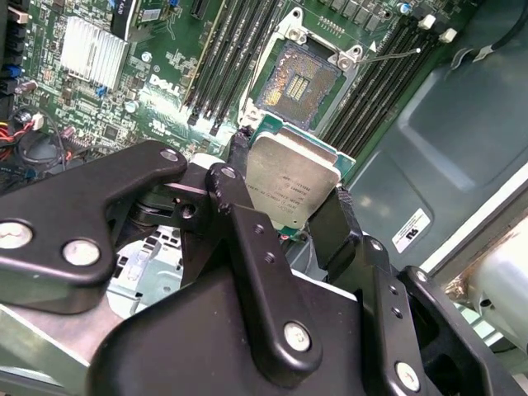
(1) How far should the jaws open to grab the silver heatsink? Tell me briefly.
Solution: 0.05 m or so.
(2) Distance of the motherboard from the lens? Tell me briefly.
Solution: The depth is 0.27 m.
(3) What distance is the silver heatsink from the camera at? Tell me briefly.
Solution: Maybe 0.26 m.
